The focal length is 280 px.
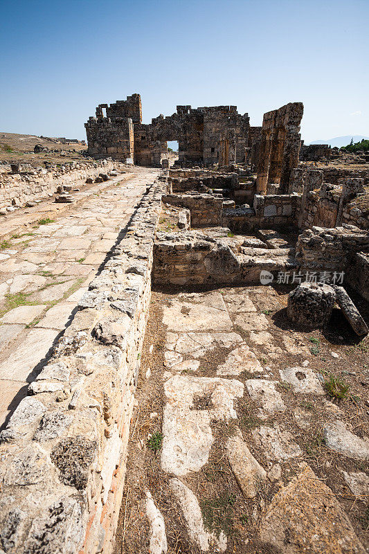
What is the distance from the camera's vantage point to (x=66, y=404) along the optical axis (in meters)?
1.80

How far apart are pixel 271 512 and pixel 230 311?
9.24 feet

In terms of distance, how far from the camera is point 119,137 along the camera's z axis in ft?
71.3

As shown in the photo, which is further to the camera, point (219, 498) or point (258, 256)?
point (258, 256)

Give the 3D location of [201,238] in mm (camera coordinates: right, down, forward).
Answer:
(349, -808, 5836)

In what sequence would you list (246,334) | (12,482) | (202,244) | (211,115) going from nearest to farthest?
1. (12,482)
2. (246,334)
3. (202,244)
4. (211,115)

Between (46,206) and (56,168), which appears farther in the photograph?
(56,168)

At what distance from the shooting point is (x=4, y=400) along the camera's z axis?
8.32 ft

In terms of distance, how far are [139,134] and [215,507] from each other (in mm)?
25508

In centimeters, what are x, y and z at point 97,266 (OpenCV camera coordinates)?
(-168, -21, 534)

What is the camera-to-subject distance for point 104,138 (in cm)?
2184

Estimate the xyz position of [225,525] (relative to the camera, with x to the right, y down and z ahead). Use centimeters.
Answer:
(30, 180, 202)

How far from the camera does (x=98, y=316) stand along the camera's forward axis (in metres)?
2.84

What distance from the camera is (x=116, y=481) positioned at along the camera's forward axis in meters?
2.08

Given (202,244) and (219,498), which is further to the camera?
(202,244)

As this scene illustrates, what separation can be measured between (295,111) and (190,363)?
37.5ft

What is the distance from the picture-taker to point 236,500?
2.16 m

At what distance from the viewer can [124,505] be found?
2.12 m

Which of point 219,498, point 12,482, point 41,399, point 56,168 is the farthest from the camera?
point 56,168

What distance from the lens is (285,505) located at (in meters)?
2.12

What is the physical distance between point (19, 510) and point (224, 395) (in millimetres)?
2202

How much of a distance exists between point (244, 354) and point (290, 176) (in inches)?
406

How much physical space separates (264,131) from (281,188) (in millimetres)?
3713
